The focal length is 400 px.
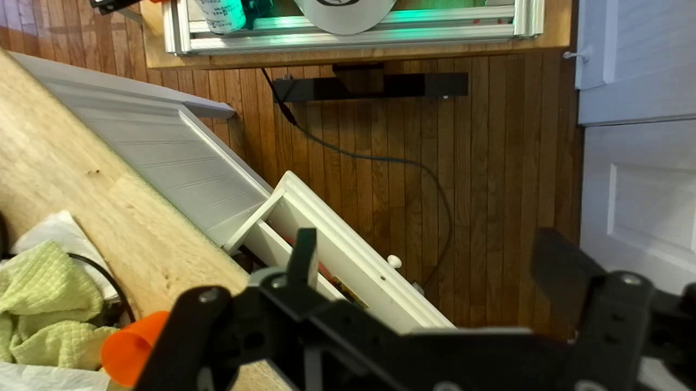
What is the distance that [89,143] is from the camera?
55.8 cm

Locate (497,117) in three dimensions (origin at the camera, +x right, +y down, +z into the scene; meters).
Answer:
(0.505, -0.278, 1.374)

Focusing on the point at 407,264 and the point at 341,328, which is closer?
the point at 341,328

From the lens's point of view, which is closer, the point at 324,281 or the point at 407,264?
the point at 324,281

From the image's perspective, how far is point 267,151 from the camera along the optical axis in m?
1.468

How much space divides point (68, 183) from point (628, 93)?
1.277 m

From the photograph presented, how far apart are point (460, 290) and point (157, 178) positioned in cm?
115.9

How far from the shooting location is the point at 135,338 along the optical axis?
0.549 meters

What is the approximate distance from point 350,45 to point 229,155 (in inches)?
22.08

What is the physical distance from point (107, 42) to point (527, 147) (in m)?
1.545

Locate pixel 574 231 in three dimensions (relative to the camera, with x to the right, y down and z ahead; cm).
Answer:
(78.4, 11.8, 140.1)

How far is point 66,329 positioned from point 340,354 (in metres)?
0.607

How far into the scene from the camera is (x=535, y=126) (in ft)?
4.483

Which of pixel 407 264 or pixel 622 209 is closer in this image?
pixel 622 209

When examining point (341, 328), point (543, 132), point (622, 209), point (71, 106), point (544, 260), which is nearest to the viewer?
point (341, 328)

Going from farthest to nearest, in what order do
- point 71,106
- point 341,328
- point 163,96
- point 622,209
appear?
point 622,209 → point 163,96 → point 71,106 → point 341,328

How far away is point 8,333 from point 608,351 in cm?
70.4

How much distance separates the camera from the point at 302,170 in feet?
4.804

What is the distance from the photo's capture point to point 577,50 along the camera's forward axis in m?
1.318

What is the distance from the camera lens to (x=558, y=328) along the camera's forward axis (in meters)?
1.463

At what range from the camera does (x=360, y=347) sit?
0.272 feet

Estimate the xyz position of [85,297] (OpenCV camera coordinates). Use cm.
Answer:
(-37.5, 14.1, 56.4)

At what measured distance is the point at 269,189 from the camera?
1.055 meters
